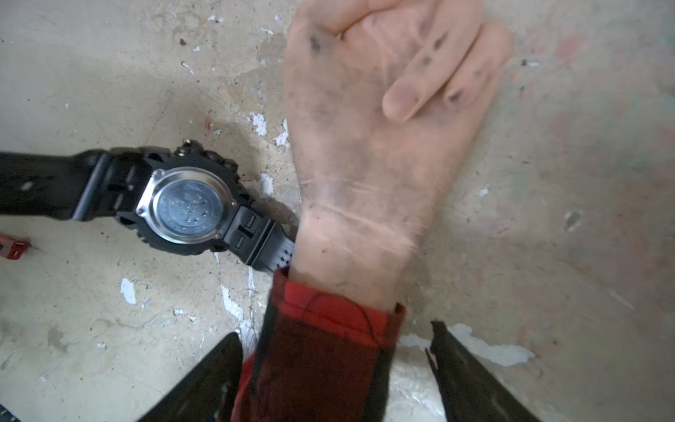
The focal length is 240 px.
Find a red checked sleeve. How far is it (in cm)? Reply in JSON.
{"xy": [315, 374], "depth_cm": 7.9}
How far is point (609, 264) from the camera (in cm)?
10.4
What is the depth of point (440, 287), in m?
0.119
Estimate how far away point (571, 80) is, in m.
0.109
